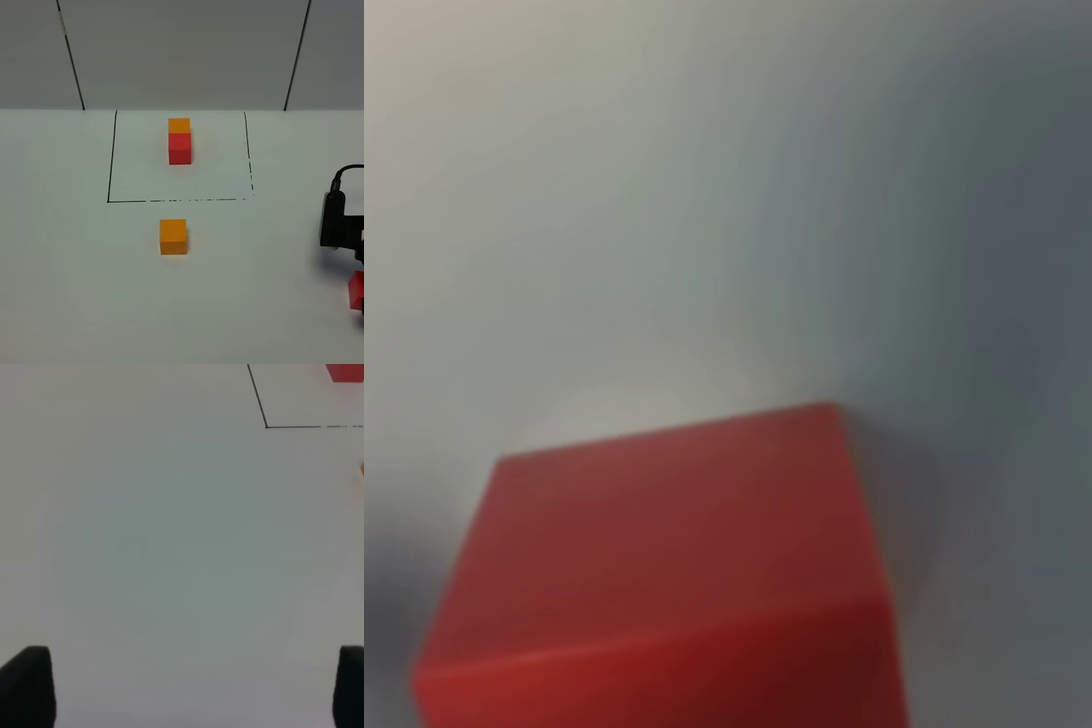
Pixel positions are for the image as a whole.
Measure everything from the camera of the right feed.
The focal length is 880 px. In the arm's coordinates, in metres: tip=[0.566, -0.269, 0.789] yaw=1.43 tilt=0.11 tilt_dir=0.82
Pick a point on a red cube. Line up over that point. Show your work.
Red cube: pixel (678, 601)
Where the gripper would land: (768, 690)
Error right in the picture ≈ -0.012 m
Error up in the picture ≈ 0.027 m
Picture right, in the arm's axes = (cos(yaw), sin(yaw)) = (cos(1.43), sin(1.43)) = (0.140, 0.990)
Picture up, in the arm's axes = (-sin(yaw), cos(yaw)) = (-0.990, 0.140)
Move = error right * picture right + error up * picture up = -0.012 * (0.140, 0.990) + 0.027 * (-0.990, 0.140) = (-0.028, -0.008) m
New position = tip + move = (0.566, -0.269) + (-0.028, -0.008) = (0.538, -0.277) m
Distance to move = sqrt((-0.028)^2 + (-0.008)^2) = 0.029 m
Lined up before moving (within 0.02 m)? 0.029 >= 0.02, so no
